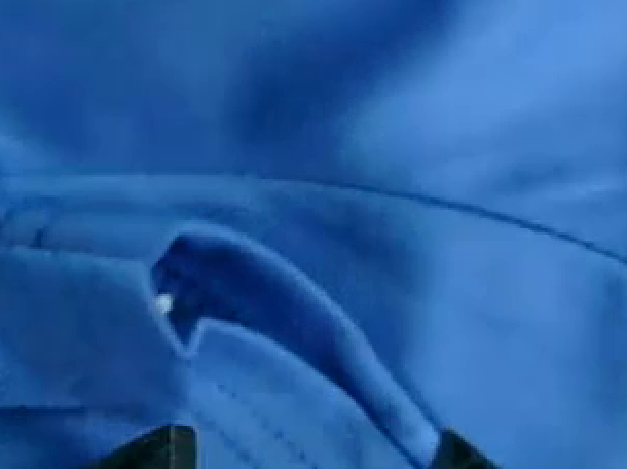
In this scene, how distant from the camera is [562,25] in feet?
0.401

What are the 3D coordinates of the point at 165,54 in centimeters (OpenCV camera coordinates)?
(-2.0, -2.4, 12.4)

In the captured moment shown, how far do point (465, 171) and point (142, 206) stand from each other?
43 mm

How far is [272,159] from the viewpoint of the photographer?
0.419ft

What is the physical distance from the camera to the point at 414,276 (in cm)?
12.9

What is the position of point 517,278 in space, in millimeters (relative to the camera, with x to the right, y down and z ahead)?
(28, 6, 131)

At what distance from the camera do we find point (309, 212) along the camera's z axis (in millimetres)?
128

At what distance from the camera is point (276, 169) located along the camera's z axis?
128 millimetres

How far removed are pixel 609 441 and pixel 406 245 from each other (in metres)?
0.042

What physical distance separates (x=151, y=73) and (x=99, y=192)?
0.057 ft

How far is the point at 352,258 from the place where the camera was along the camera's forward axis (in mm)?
129

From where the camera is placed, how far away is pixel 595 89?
0.126m

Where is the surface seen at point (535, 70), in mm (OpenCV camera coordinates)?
(28, -20, 123)

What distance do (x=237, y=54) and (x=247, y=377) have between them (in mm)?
44

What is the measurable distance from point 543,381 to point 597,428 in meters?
0.011

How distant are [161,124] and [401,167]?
33 mm

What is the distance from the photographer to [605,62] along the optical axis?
0.125 metres

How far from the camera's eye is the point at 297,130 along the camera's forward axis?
12.6cm
